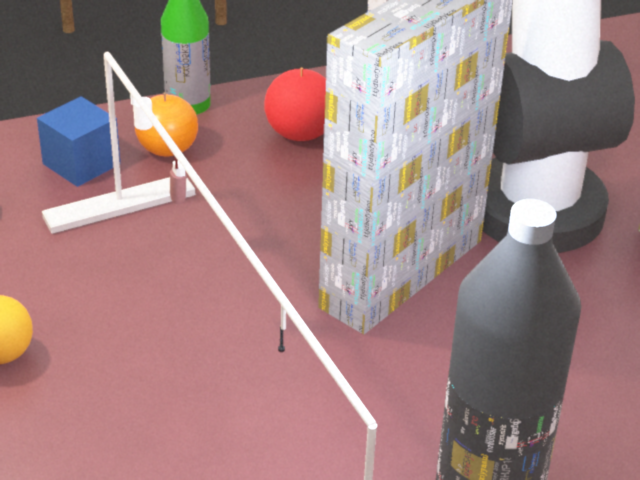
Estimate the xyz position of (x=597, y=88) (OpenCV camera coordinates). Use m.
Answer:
(0.269, -0.147, 1.270)

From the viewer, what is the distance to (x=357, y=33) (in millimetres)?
1089

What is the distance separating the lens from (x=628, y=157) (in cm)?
149.3

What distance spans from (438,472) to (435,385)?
158 mm

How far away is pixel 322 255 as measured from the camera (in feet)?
4.05

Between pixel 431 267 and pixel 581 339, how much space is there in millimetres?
162

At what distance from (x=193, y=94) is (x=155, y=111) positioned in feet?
0.32

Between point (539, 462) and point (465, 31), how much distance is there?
38.4 cm

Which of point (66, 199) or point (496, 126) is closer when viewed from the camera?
point (496, 126)

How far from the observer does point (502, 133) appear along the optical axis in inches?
51.43

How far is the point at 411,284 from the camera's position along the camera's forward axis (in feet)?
4.21

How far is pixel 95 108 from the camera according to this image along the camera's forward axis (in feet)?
4.70

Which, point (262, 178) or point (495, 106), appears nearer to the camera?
point (495, 106)

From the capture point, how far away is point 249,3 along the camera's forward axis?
3398 mm

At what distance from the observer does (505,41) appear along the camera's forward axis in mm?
1214

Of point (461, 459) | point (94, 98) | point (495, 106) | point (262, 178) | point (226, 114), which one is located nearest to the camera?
point (461, 459)

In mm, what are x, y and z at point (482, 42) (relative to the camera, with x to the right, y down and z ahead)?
(146, -178, 1180)

